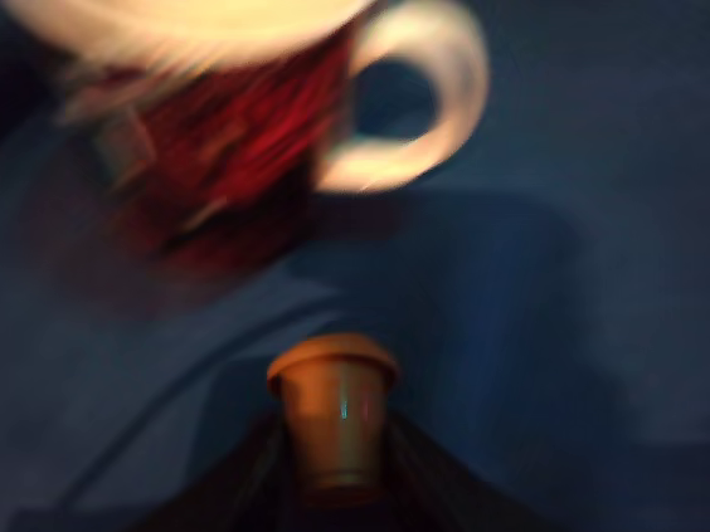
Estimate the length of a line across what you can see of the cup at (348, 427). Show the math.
Actual size ≈ 3.5 cm
Edge pixels: (321, 336), (371, 500)
Size in pixels = √((371 − 321)² + (500 − 336)²) = 171 px
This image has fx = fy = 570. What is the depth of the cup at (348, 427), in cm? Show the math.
Depth = focal length × actual size / size in pixels = 570 × 3.5 / 171 = 11.7 cm
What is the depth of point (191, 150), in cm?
12.3
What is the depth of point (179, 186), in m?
0.133
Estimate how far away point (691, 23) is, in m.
0.219
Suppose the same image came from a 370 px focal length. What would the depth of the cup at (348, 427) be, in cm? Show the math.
Depth = focal length × actual size / size in pixels = 370 × 3.5 / 171 = 7.6 cm
